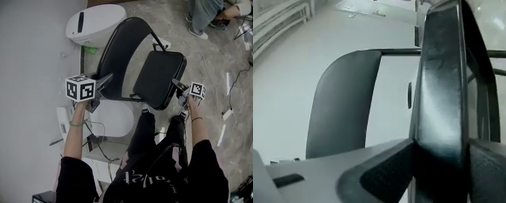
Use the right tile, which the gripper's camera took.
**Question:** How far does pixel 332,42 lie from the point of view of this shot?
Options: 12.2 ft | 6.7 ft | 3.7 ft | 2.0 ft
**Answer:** 6.7 ft

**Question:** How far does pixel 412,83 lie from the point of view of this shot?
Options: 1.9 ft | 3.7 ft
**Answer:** 3.7 ft

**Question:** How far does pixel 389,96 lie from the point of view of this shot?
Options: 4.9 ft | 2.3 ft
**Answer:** 4.9 ft

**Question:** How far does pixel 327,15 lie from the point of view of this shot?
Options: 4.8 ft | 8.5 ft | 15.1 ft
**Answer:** 8.5 ft

